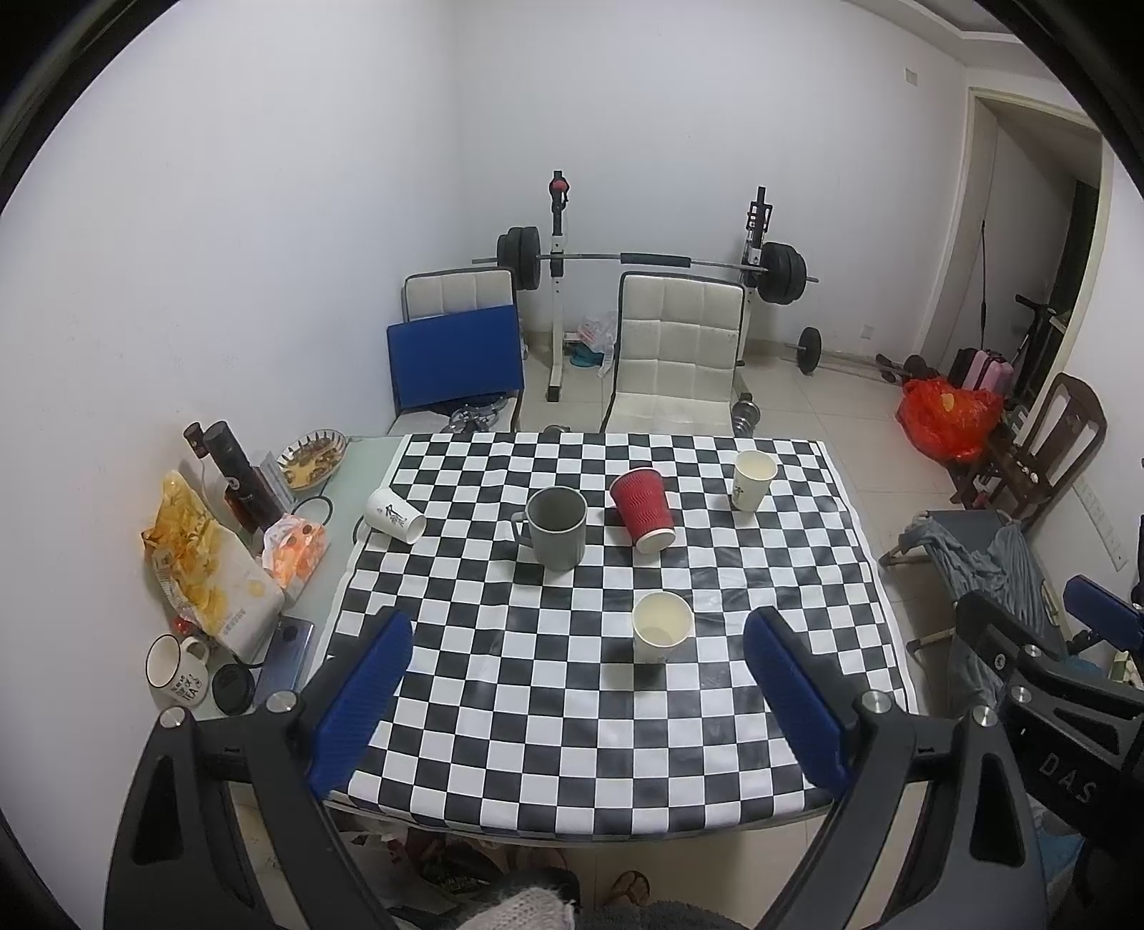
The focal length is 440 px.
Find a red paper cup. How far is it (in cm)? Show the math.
Pixel: (637, 492)
Edge pixels: (629, 470), (664, 547)
Size in pixels = √((664 - 629)² + (547 - 470)²) = 85 px
Real size ≈ 12.9 cm
Distance = focal length · real size / size in pixels = 440 · 12.9 / 85 = 66.8 cm
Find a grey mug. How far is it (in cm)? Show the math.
Pixel: (554, 505)
Edge pixels: (530, 499), (583, 553)
Size in pixels = √((583 - 530)² + (553 - 499)²) = 76 px
Real size ≈ 10.9 cm
Distance = focal length · real size / size in pixels = 440 · 10.9 / 76 = 63.1 cm
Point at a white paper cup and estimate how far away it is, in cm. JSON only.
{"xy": [661, 618], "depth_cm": 51.3}
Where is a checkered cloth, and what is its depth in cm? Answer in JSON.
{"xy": [522, 725], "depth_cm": 49.1}
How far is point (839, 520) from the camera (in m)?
0.70
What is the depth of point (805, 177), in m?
1.72
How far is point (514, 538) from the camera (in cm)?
68.4
